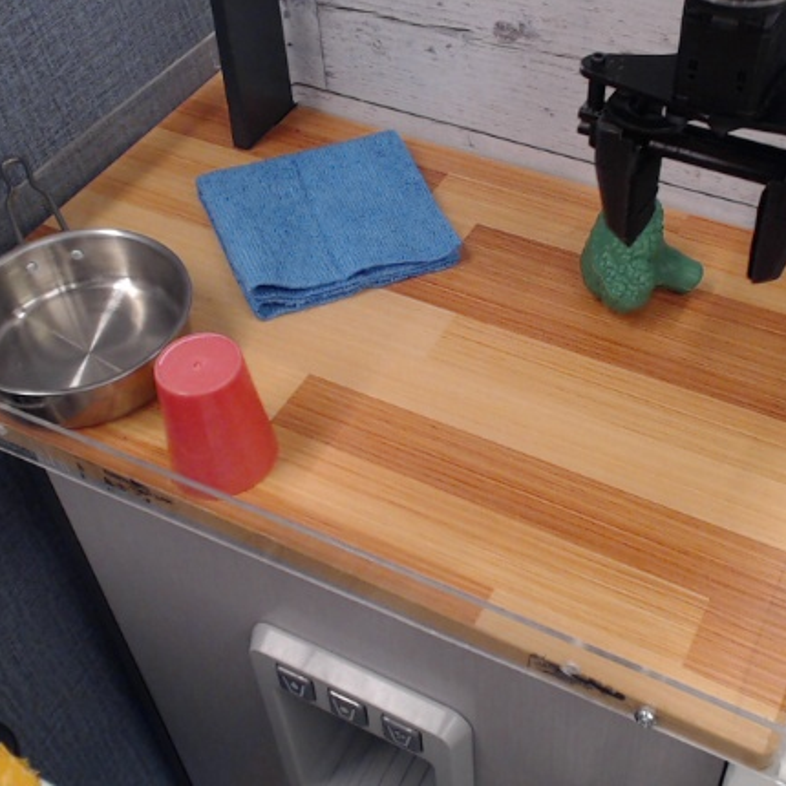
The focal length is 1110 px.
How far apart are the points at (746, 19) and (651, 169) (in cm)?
8.7
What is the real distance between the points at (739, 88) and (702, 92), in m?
0.013
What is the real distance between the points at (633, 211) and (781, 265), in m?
0.059
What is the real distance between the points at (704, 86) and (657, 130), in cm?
3.2
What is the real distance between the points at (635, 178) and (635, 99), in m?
0.028
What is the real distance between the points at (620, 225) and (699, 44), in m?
0.082
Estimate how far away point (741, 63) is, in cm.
35.0
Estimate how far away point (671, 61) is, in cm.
38.9
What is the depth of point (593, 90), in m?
0.396
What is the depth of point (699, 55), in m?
0.355
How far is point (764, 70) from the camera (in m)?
0.351
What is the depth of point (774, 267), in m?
0.392
